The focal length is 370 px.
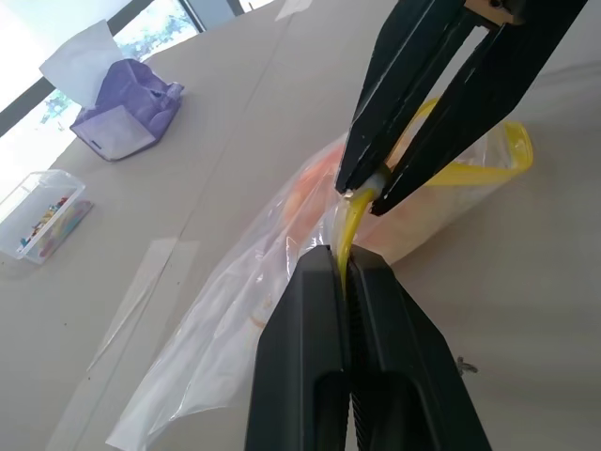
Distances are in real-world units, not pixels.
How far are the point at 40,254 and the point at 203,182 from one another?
19.8 centimetres

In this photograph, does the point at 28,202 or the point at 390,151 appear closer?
the point at 390,151

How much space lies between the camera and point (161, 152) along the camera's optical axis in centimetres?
42.4

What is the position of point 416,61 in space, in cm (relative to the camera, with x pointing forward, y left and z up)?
(8.3, -2.6, 3.8)

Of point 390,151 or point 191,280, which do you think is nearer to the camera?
point 390,151

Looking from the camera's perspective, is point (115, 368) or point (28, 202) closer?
point (115, 368)

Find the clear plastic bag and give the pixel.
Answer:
(234, 318)

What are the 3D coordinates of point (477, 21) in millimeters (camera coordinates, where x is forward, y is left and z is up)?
(83, -41, 48)

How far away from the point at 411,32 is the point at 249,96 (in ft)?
1.16

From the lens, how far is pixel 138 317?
0.855 ft

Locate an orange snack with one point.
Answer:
(309, 182)

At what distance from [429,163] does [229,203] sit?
0.22m

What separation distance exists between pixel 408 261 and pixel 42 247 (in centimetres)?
38.0

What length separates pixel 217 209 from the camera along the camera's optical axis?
11.76 inches

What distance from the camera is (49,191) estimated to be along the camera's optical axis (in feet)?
1.43

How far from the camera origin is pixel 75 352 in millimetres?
268

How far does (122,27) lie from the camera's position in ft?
2.74

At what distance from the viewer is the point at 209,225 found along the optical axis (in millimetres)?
289

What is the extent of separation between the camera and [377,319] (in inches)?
2.57
